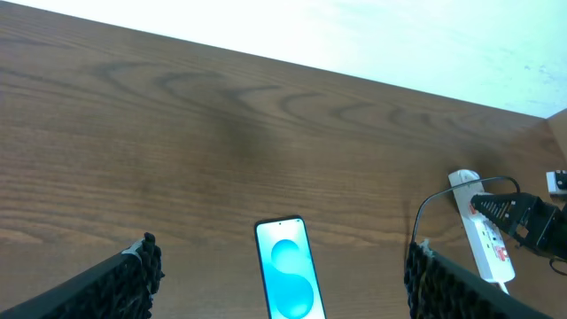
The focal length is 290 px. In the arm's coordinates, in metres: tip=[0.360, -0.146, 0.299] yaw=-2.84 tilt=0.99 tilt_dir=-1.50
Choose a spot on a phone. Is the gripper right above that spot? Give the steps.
Phone: at (294, 300)
Going straight down, the gripper lands at: (199, 298)
Gap right in the picture ≈ 0.121 m
Gap up in the picture ≈ 0.000 m
Picture right, in the arm's axes = (cos(yaw), sin(yaw)) = (cos(-2.84), sin(-2.84)) = (-0.955, -0.297)
Picture up, in the arm's axes = (-sin(yaw), cos(yaw)) = (0.297, -0.955)
Move = gap right × picture right + gap up × picture up = 0.121 × (-0.955, -0.297) + 0.000 × (0.297, -0.955) = (-0.116, -0.036) m
Target = tip + move = (0.360, -0.146) + (-0.116, -0.036) = (0.244, -0.182) m
Distance to move = √((-0.116)² + (-0.036)²) = 0.121 m
Lined up (within 0.02 m)? 0.121 ≥ 0.02, so no
